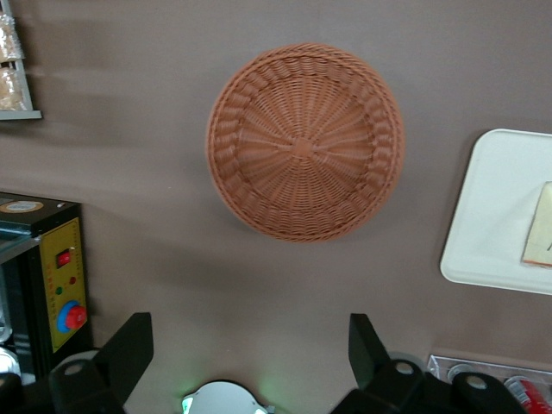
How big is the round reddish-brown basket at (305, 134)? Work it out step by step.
Actual size: about 28.9 cm
Edge pixels: (209, 167), (400, 119)
Size in pixels = sqrt((400 - 209)^2 + (167 - 119)^2) = 197 px
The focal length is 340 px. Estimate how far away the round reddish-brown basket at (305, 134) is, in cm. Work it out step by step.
Distance = focal length * actual size / size in pixels = 340 * 28.9 / 197 = 49.9 cm
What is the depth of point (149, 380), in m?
0.740
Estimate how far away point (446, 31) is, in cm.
47.9
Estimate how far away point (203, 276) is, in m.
0.644
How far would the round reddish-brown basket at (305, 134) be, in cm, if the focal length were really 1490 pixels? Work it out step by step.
Distance = focal length * actual size / size in pixels = 1490 * 28.9 / 197 = 218.6 cm
